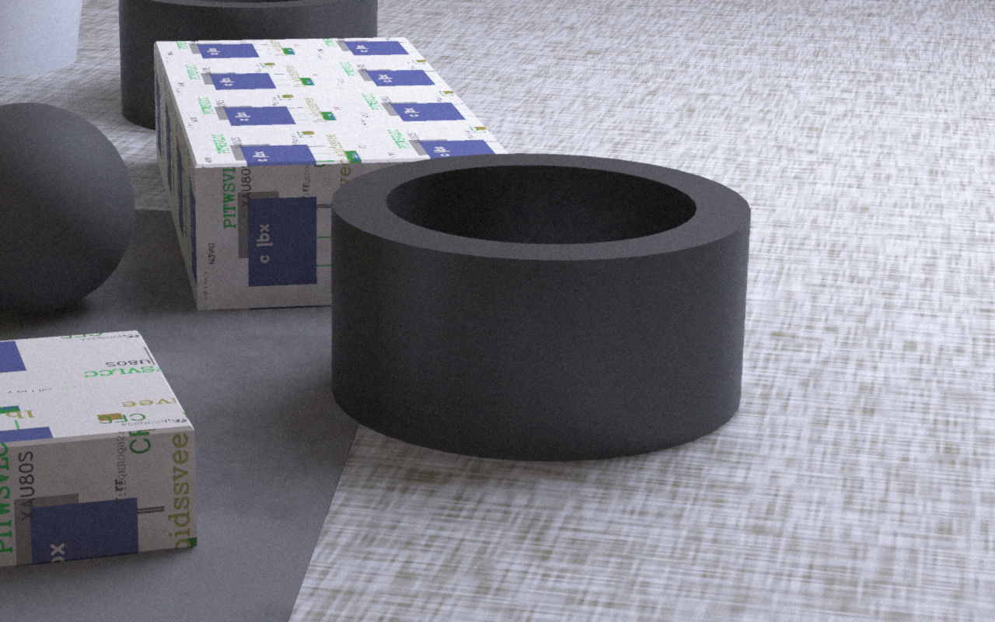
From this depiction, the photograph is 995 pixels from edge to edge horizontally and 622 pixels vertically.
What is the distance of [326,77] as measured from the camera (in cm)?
72.7

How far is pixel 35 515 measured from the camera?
45.8 centimetres

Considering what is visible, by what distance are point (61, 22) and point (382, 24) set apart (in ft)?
0.572

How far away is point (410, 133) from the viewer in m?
0.654

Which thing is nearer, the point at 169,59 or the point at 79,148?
the point at 79,148

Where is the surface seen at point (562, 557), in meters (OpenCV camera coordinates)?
(0.013, 0.051, 0.472)

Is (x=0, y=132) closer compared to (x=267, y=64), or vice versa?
(x=0, y=132)

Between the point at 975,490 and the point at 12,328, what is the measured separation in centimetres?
25.8

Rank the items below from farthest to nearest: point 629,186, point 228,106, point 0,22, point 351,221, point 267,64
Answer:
point 0,22
point 267,64
point 228,106
point 629,186
point 351,221

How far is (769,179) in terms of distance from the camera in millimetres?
785

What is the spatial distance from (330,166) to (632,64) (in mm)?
375

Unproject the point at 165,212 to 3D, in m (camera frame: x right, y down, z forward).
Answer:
(-0.105, -0.031, 0.725)

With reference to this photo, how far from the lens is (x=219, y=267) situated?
622 mm

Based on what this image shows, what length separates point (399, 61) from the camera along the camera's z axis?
2.472 ft

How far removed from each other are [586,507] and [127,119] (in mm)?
405

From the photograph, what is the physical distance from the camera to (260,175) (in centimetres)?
61.7

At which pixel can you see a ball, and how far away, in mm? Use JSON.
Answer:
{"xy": [58, 207], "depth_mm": 592}

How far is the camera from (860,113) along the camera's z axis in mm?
891
